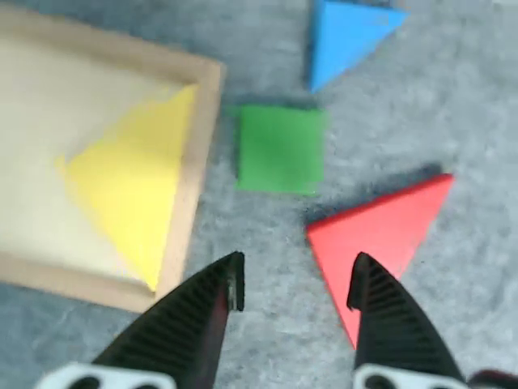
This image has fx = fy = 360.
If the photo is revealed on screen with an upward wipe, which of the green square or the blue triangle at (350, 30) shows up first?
the green square
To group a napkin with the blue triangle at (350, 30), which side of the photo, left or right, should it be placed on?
right
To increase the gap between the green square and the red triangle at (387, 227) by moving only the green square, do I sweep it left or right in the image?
left
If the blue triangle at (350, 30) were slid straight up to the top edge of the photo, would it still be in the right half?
yes
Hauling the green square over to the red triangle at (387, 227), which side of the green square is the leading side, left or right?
right
